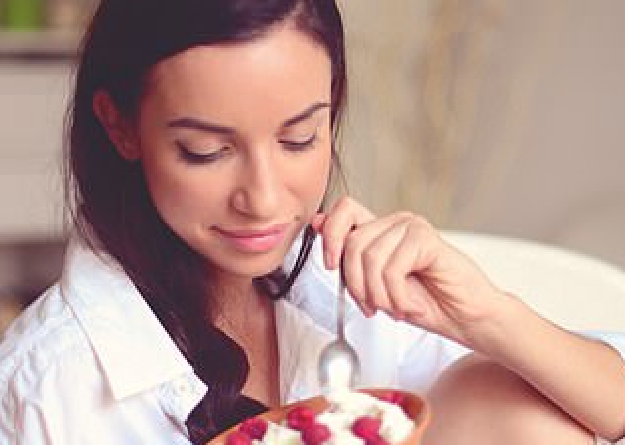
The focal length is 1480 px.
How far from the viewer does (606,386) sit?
137 cm

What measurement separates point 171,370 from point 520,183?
211cm

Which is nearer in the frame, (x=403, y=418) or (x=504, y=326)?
(x=403, y=418)

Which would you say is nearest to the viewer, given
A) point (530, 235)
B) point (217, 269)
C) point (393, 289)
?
point (393, 289)

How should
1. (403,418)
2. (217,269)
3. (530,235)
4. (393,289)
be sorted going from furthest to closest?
(530,235), (217,269), (393,289), (403,418)

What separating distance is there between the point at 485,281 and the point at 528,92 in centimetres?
210

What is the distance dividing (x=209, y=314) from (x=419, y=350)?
0.80 ft

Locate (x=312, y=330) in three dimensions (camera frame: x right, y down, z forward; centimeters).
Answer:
(0, 12, 161)

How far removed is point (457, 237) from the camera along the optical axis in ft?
6.31

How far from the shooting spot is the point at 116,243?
1.50m

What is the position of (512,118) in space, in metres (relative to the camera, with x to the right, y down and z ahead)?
(0.46, -0.24, 3.43)

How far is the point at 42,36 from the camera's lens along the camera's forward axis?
3.60m

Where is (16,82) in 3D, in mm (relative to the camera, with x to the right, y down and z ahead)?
(-713, -338, 3549)

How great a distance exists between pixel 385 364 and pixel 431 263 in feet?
1.10

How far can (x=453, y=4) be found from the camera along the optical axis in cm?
358

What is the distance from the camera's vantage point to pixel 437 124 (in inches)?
138

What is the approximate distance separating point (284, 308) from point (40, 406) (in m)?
0.37

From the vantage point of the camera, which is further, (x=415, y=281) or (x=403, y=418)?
(x=415, y=281)

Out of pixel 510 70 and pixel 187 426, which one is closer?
pixel 187 426

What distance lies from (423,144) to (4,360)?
2.40 meters

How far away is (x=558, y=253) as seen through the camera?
6.27 feet

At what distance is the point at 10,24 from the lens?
362cm

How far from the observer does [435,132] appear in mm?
3599
